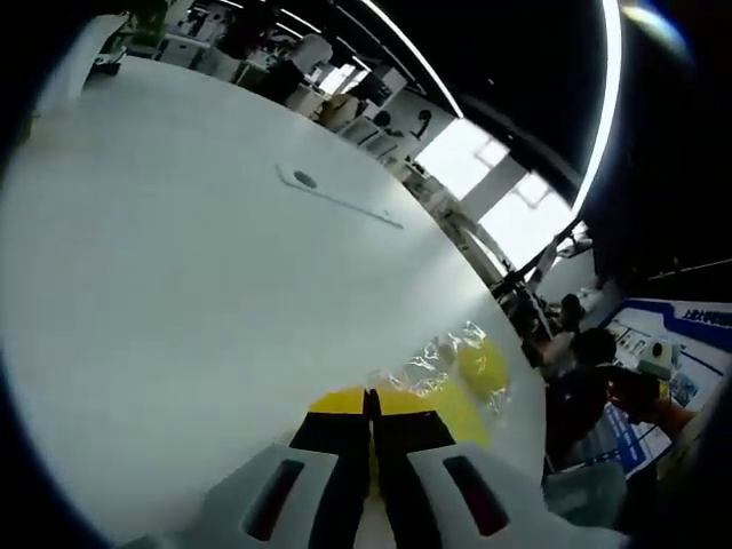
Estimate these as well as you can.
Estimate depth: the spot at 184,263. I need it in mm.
Somewhere near 119 mm.
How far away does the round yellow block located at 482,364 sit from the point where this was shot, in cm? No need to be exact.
I'd estimate 25 cm.
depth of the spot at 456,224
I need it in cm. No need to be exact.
Roughly 448 cm.
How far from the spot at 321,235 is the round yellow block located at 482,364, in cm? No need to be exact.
Roughly 24 cm.
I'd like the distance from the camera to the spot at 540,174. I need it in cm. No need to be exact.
Roughly 375 cm.
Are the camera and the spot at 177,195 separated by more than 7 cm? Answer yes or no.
yes
